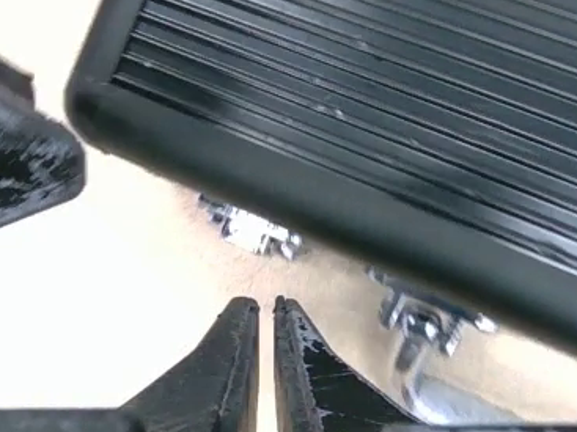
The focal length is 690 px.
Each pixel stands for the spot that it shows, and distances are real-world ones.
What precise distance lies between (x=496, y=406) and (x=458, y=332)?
0.085 ft

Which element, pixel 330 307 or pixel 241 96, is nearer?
pixel 241 96

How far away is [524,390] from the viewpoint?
18.1cm

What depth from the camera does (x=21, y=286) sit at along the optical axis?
0.215m

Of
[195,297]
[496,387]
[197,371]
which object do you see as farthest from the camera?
[195,297]

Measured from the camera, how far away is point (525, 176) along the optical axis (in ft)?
0.421

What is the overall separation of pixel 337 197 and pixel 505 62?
0.041 m

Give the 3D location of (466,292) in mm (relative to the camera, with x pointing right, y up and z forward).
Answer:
(34, -15, 132)

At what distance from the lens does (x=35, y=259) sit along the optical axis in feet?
0.704

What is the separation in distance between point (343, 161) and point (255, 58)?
2.8cm

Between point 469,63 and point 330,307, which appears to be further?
point 330,307

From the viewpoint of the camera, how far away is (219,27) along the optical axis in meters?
0.141

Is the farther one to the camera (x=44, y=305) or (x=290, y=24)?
(x=44, y=305)

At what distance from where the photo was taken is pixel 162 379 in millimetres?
97

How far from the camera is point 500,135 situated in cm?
13.0

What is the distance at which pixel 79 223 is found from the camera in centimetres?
21.2

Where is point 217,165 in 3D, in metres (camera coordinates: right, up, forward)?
(-0.015, 0.010, 0.139)

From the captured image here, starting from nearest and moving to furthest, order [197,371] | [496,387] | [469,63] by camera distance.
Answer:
[197,371]
[469,63]
[496,387]

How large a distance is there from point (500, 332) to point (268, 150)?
0.090 m

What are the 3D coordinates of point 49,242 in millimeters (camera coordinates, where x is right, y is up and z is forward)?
(-76, -8, 214)

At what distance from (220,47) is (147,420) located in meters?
0.084

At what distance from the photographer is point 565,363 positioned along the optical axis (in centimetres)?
18.2
